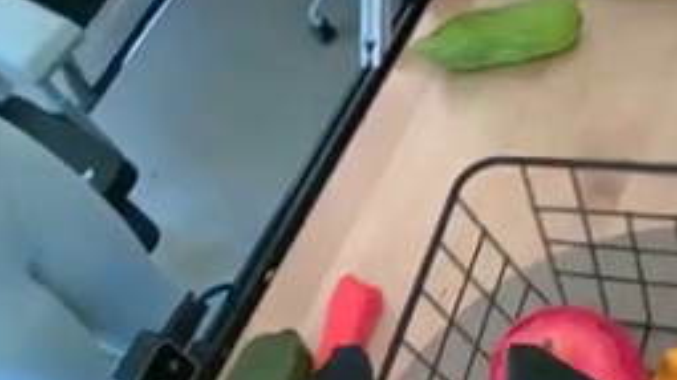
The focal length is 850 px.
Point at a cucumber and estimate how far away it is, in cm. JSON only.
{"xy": [524, 30], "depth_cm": 65.8}
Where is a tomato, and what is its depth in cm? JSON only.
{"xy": [577, 333], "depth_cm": 43.9}
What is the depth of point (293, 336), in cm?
57.7
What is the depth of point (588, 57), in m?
0.653
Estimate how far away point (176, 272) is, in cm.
203.7
